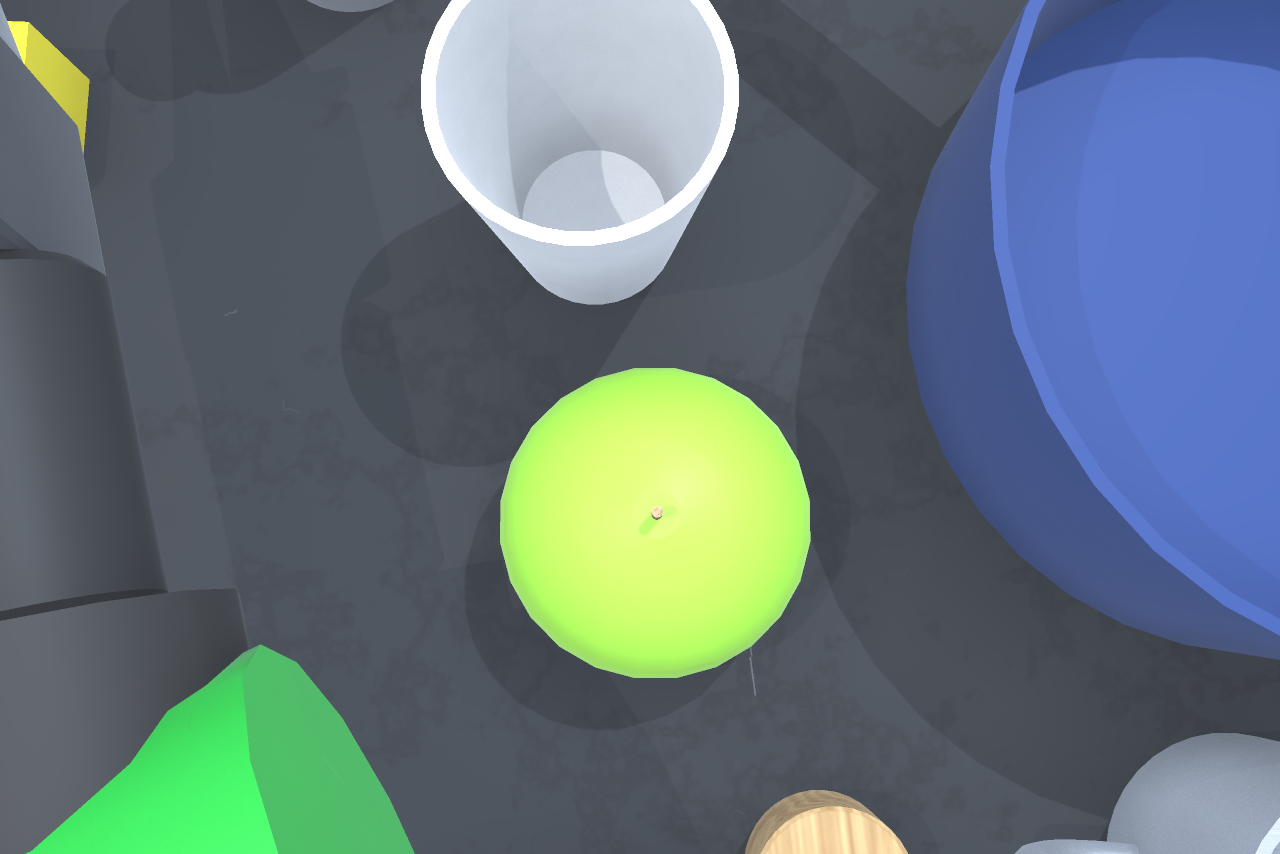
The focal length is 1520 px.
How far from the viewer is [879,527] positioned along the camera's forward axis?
0.418 m

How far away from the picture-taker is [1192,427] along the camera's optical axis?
41.7cm

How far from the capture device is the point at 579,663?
1.358 ft

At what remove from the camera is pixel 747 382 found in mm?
423

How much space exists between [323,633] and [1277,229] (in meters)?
0.287

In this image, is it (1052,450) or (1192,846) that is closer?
(1052,450)

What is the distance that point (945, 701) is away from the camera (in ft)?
1.355

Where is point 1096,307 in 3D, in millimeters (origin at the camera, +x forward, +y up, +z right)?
(421, 33, 127)

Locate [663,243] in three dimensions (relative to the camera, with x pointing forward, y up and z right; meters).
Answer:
(0.349, 0.042, 0.005)

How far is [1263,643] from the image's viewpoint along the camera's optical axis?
1.055 feet

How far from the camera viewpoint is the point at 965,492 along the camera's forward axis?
41.9 centimetres

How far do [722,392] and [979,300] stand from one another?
2.71 inches

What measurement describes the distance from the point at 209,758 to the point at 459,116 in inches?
6.28

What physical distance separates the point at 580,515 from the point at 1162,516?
170 millimetres

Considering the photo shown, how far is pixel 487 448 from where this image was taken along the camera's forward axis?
0.420m

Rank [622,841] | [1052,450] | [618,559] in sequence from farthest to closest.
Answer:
[622,841] > [618,559] > [1052,450]

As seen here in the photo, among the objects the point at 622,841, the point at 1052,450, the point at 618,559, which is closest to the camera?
the point at 1052,450

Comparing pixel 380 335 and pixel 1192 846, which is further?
pixel 380 335

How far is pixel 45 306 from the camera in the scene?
27.1cm

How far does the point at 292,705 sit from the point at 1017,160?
258 mm

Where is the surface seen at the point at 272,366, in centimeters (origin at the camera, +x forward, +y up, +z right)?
(42.3, 1.7, -10.2)

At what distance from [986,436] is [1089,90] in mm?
125

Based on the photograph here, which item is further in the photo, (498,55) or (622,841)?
(622,841)
